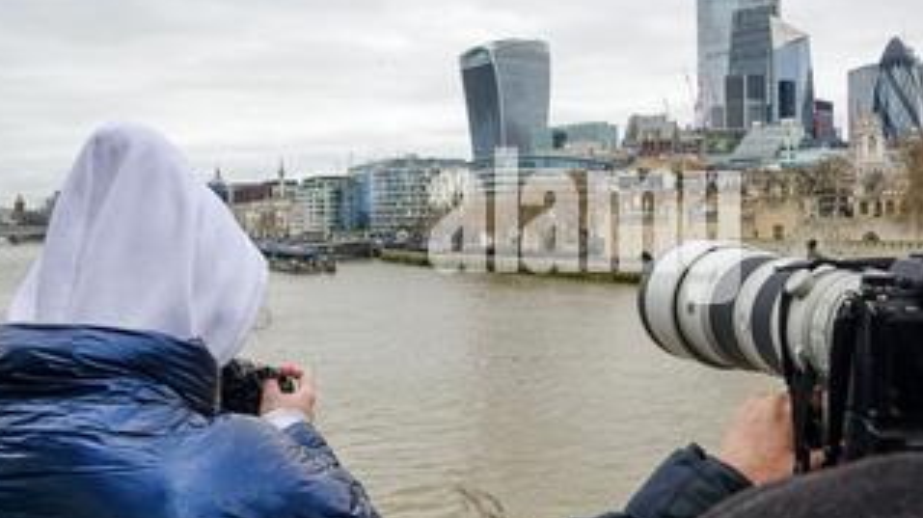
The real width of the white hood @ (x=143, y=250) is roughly 0.3 m.
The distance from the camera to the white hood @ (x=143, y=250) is 2.2 m.
